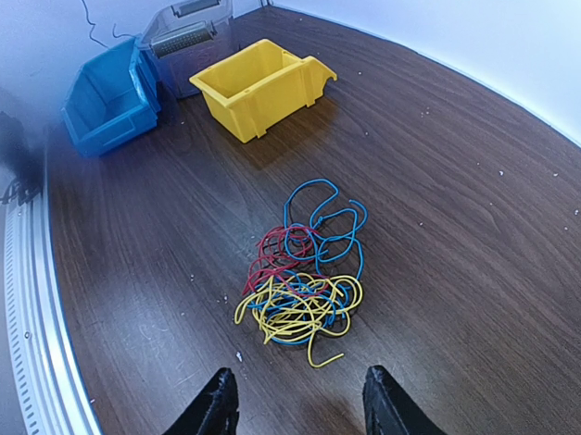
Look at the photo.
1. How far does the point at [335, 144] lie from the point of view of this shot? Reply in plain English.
Relative to the camera, the point at [335, 144] sits at a depth of 0.391 metres.
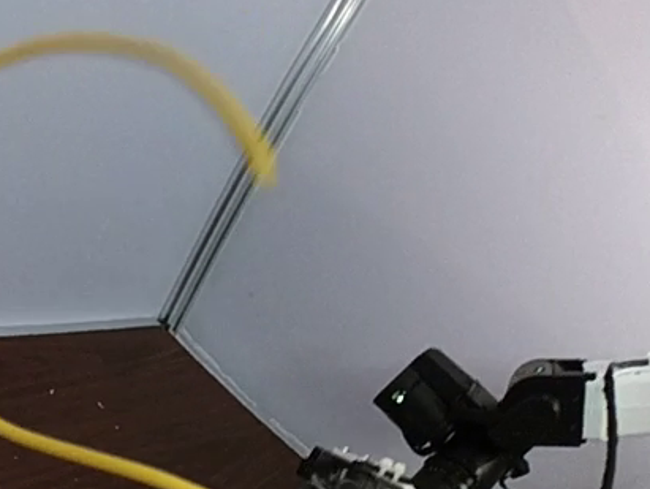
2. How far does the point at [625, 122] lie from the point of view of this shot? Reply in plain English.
Relative to the camera, the point at [625, 122] sits at a depth of 0.580 metres.
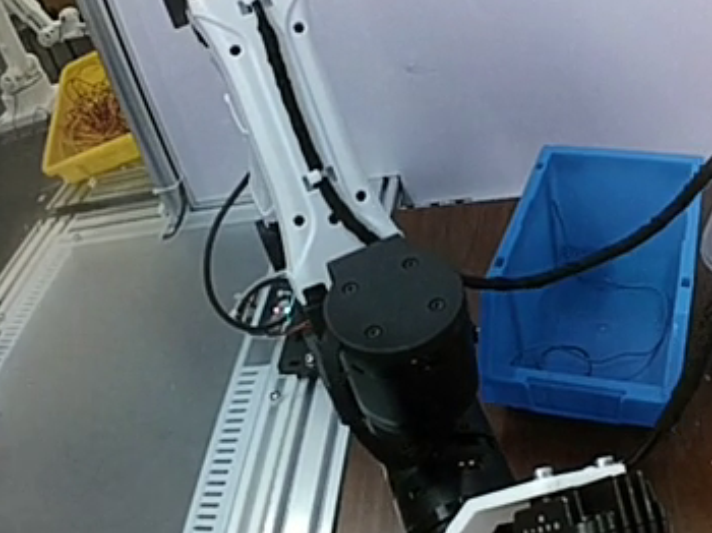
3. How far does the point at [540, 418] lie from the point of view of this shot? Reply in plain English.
Relative to the camera, the point at [540, 418] sits at a depth of 0.526 metres.
